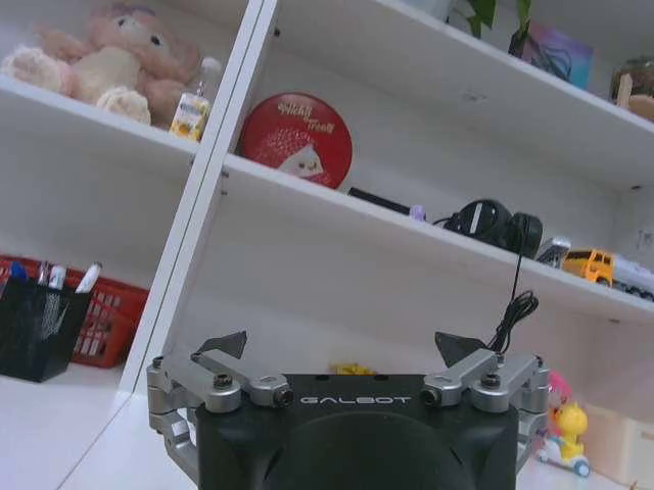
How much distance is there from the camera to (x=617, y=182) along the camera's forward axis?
99.8cm

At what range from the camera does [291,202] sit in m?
0.669

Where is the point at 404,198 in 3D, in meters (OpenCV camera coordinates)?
(0.184, -0.109, 0.894)

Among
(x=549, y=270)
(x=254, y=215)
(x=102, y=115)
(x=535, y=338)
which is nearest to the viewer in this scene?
(x=102, y=115)

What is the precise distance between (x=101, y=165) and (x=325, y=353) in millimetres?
569

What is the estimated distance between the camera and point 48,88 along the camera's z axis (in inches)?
21.69

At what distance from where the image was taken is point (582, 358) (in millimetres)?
983

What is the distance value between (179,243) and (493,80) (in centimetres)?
64.2

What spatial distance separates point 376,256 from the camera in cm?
86.8

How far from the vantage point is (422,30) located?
0.676m

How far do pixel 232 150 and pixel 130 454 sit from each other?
1.520 ft

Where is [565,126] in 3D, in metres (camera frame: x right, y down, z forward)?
(0.513, -0.256, 0.834)

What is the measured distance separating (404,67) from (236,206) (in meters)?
0.432

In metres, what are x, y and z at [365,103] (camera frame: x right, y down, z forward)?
(0.097, -0.319, 0.885)

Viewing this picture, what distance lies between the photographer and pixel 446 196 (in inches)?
36.28

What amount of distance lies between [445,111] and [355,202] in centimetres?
44.1

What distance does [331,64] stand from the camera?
33.35 inches

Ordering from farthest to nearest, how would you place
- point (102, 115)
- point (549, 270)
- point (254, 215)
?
point (254, 215), point (549, 270), point (102, 115)

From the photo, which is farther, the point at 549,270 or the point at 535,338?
the point at 535,338

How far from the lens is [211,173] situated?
1.833 feet

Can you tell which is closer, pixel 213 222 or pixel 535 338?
pixel 213 222

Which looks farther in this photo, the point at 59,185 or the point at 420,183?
the point at 420,183

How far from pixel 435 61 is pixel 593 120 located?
0.344 m
